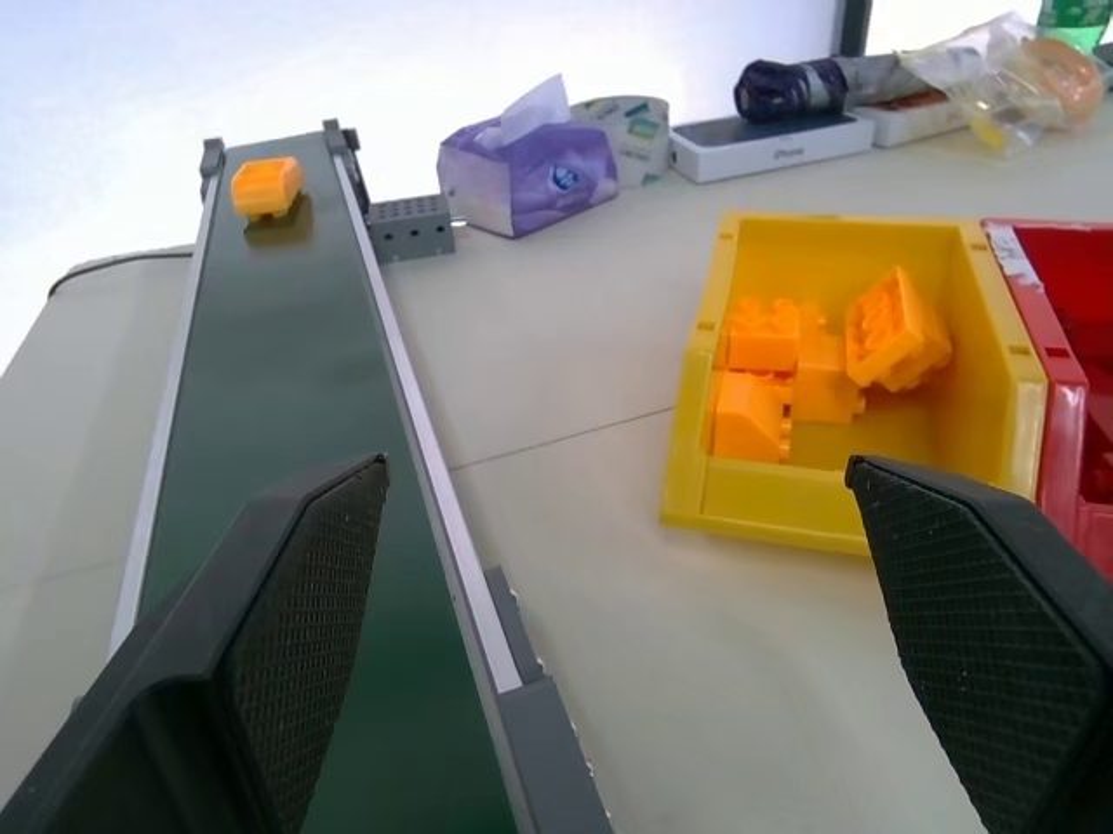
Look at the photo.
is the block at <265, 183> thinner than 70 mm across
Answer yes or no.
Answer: yes
